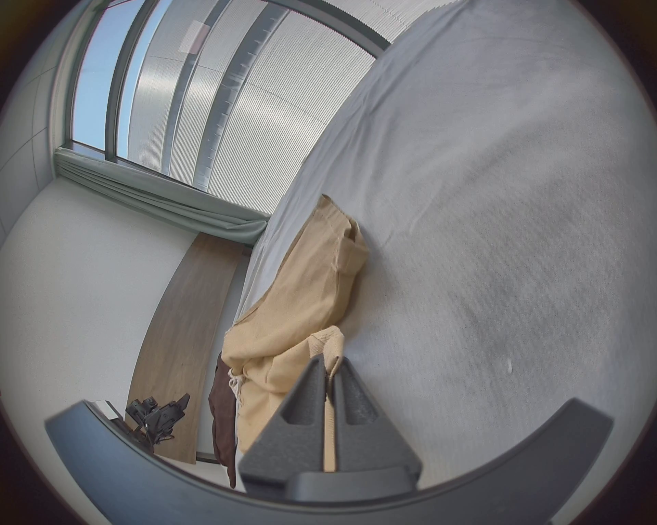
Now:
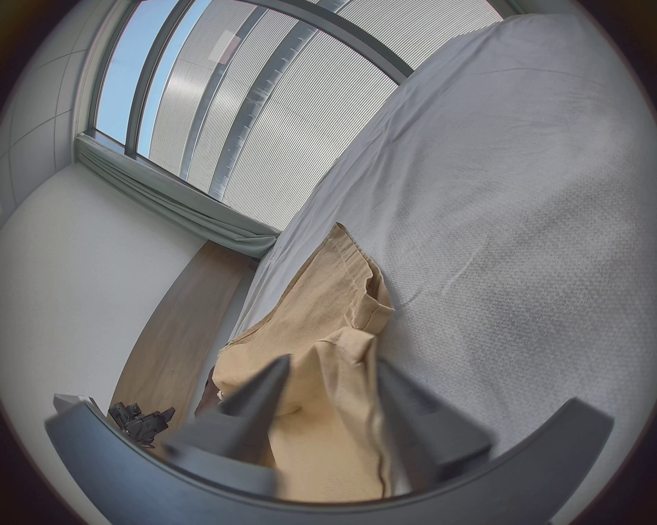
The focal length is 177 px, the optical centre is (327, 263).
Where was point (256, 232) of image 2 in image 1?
[246, 218]
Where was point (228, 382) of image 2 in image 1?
[236, 356]
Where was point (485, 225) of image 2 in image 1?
[441, 173]
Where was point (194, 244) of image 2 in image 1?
[186, 238]
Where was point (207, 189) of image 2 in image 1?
[191, 182]
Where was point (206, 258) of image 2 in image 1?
[200, 251]
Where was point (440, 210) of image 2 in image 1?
[407, 168]
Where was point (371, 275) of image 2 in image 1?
[349, 226]
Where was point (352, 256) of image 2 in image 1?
[337, 219]
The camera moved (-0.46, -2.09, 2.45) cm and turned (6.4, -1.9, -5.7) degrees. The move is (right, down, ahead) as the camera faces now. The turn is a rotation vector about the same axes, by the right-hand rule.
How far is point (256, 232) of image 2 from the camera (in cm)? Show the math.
Match in image 1: (246, 218)
Lens distortion: small
With the camera's turn undone = (246, 218) rotated by (-6.4, 1.9, 5.7) degrees = (259, 232)
Shift in x = 259 - 256 = 3 px, too small to triangulate
Depth by eye ≈ 123.9 cm
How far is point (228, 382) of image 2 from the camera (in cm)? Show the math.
Match in image 1: (236, 356)
Lens distortion: too large to triangulate
Depth by eye ≈ 24.0 cm
